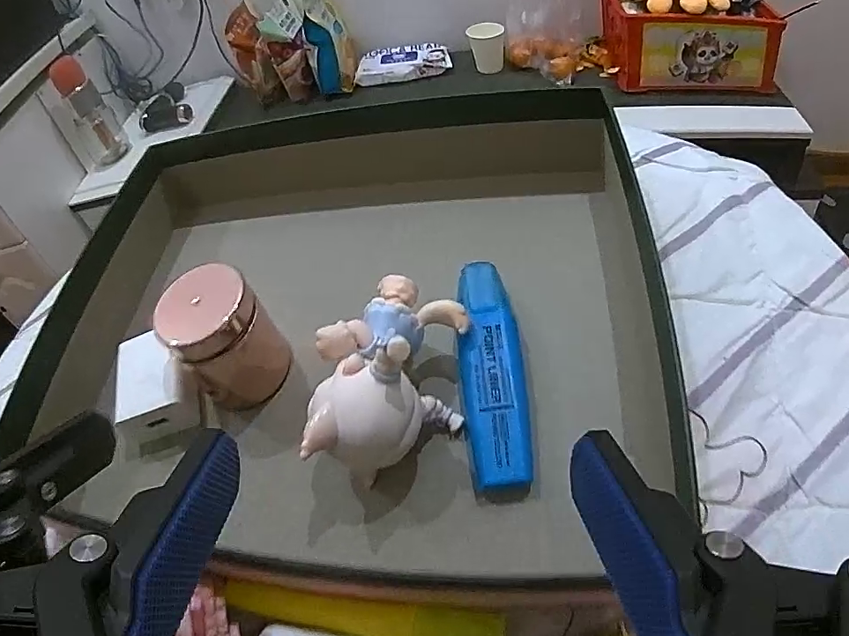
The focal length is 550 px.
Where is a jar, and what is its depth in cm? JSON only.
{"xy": [208, 317], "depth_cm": 21.2}
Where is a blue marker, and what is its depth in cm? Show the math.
Pixel: (487, 353)
Opposite edges: (460, 380), (524, 372)
Apparent size = √((524 - 460)² + (380 - 372)²) = 64 px
Physical size ≈ 2.6 cm
Distance = focal length · physical size / apparent size = 550 · 2.6 / 64 = 22.3 cm
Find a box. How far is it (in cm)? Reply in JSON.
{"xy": [659, 50], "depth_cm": 81.0}
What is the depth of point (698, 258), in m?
0.244
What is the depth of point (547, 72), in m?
0.951
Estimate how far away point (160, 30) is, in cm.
106.7
